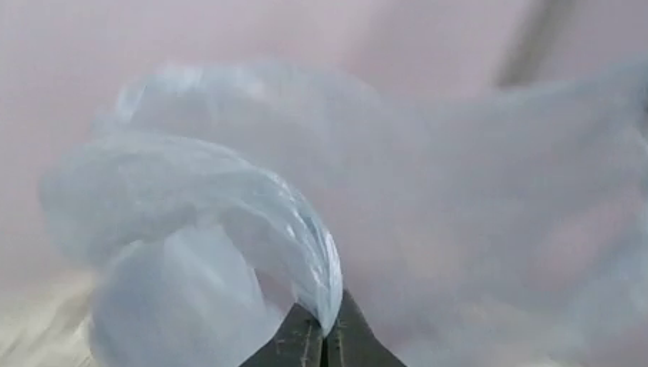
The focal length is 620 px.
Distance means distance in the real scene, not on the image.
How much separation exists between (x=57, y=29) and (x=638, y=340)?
0.792m

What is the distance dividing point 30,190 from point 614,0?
722 millimetres

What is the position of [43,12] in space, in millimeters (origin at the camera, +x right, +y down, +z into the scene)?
(-231, -141, 518)

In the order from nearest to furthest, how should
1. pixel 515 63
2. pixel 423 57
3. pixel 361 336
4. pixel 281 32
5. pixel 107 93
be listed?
pixel 361 336 < pixel 107 93 < pixel 281 32 < pixel 423 57 < pixel 515 63

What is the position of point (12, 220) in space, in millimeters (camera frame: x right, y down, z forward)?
(-320, 39, 634)

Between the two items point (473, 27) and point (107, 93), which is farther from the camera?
point (473, 27)

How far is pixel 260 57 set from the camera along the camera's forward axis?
2.171ft

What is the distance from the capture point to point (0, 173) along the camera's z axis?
59.1 cm

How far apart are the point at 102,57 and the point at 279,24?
0.181 m

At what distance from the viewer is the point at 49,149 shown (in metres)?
0.602

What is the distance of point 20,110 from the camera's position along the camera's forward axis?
0.562 m

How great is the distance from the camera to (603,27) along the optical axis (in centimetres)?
79.6

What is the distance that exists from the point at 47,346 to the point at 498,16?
0.685 m

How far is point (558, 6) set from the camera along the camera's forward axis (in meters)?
0.840

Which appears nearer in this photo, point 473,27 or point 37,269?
point 37,269

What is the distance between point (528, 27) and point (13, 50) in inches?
25.78

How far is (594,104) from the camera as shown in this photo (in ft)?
0.793

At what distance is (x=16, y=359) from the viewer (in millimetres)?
651

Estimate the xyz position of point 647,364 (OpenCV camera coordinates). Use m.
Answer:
(0.440, 0.246, 0.807)

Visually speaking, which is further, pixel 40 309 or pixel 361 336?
pixel 40 309

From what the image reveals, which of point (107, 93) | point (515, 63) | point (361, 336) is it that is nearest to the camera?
point (361, 336)

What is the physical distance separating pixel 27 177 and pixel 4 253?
0.104 m

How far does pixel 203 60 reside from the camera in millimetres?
629
